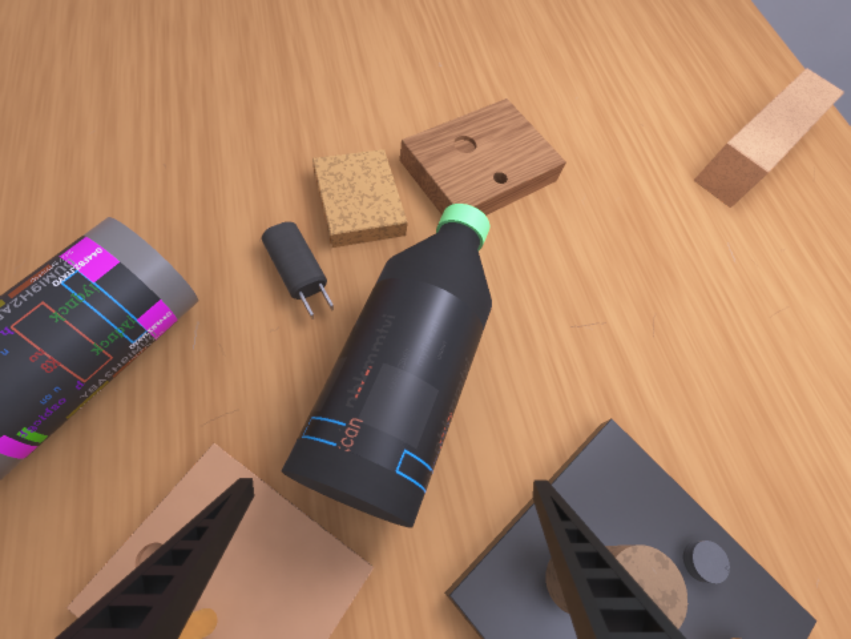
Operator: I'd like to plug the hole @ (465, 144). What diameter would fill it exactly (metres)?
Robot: approx. 0.016 metres
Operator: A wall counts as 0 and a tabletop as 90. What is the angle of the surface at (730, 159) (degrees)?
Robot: approx. 0°
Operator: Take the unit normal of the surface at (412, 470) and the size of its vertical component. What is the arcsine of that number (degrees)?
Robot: approx. 45°
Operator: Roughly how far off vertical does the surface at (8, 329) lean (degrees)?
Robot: approx. 85°
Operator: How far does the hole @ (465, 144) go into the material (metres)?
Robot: approx. 0.004 metres
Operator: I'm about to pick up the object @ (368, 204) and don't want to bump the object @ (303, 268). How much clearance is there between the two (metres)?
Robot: approx. 0.015 metres
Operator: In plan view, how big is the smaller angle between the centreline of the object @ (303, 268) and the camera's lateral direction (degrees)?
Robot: approx. 60°
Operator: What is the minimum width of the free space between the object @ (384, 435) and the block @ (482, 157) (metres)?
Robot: approx. 0.015 metres
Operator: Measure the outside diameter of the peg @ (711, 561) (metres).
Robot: approx. 0.019 metres
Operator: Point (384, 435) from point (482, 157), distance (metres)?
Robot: approx. 0.218 metres
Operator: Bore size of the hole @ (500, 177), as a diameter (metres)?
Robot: approx. 0.010 metres
